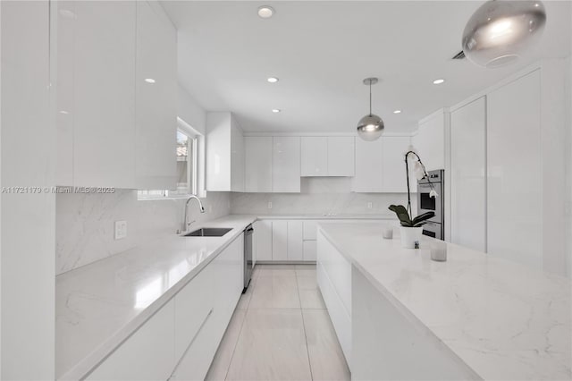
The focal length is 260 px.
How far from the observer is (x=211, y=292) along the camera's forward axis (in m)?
1.73

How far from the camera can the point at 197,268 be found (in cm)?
141

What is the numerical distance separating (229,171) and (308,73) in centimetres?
177

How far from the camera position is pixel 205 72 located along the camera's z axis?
2.39m

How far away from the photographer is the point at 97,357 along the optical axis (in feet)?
2.17

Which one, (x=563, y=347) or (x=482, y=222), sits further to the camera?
(x=482, y=222)

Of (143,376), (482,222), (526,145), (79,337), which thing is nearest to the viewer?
(79,337)

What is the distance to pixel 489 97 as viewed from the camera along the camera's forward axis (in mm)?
2799

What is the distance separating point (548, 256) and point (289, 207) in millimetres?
3654

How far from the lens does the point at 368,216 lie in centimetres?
477

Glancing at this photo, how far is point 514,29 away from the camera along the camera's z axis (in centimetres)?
86

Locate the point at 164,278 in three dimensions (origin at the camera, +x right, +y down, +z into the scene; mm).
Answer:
(-560, 407, 1194)

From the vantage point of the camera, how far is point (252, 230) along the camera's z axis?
3662 millimetres

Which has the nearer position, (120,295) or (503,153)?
(120,295)

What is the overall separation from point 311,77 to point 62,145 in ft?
6.95

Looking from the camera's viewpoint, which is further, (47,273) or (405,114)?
(405,114)

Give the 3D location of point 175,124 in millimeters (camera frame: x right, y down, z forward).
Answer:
(-751, -447, 1757)

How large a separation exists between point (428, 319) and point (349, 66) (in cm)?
213

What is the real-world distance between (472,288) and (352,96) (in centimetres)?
248

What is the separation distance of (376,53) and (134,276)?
2238mm

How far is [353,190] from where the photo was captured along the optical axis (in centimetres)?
496

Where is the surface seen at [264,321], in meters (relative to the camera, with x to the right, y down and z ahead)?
(-0.20, 1.27, 2.51)

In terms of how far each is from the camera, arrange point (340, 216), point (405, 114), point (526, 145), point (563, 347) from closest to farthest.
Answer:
point (563, 347) → point (526, 145) → point (405, 114) → point (340, 216)
